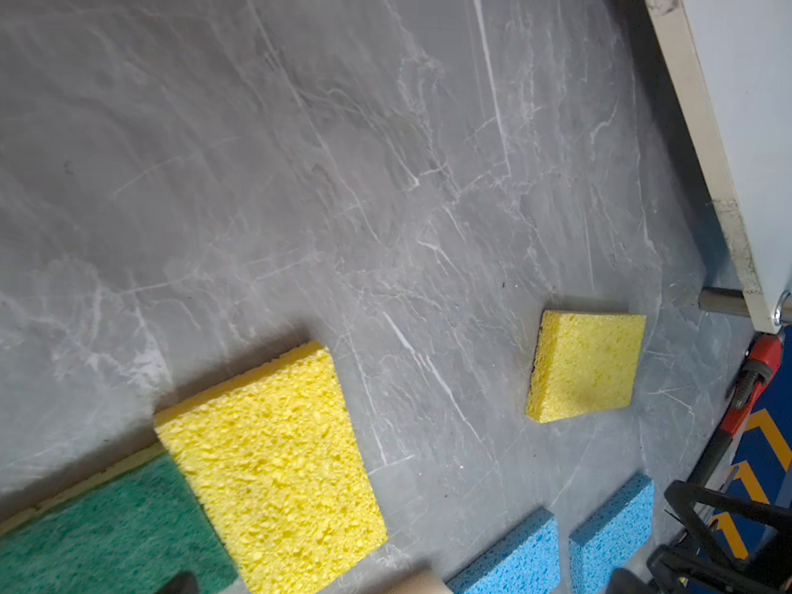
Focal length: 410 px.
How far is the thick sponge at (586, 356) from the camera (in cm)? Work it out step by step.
Physical span: about 7.5 cm
Opposite edges: (576, 415), (594, 314)
Span in the image = sqrt((594 - 576)^2 + (415 - 314)^2) = 103 px
Distance from the camera = focal length * physical span / span in the image = 410 * 7.5 / 103 = 29.9 cm
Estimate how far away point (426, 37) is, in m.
0.202
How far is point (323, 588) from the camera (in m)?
0.223
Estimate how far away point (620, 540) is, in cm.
42.4
